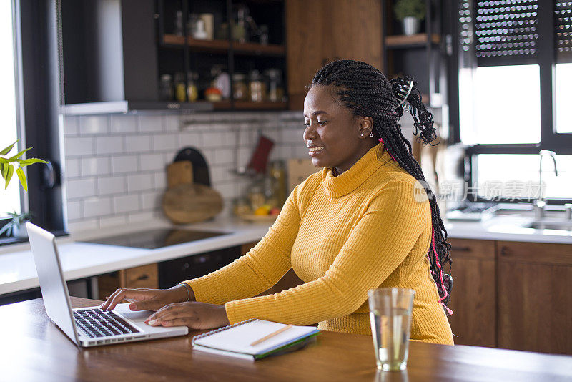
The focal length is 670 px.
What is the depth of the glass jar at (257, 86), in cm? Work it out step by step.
Edge pixels: (256, 70), (258, 102)
Real span ~ 20.3 cm
Apparent span = sqrt((258 - 256)**2 + (102 - 70)**2) = 32 px
Depth = focal length * real span / apparent span = 670 * 20.3 / 32 = 425.0 cm
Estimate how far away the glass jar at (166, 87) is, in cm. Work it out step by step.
Edge pixels: (166, 74), (166, 100)
Real span ~ 14.3 cm
Apparent span = 100 - 74 = 26 px
Depth = focal length * real span / apparent span = 670 * 14.3 / 26 = 368.5 cm
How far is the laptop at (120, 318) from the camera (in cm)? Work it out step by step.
Edge pixels: (26, 222), (187, 334)
Real span ~ 46.5 cm
Apparent span = sqrt((187 - 26)**2 + (334 - 222)**2) = 196 px
Depth = focal length * real span / apparent span = 670 * 46.5 / 196 = 159.0 cm
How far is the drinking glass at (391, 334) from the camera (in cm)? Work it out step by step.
Edge pixels: (391, 288), (391, 371)
Real span ~ 16.4 cm
Apparent span = 371 - 288 = 83 px
Depth = focal length * real span / apparent span = 670 * 16.4 / 83 = 132.4 cm
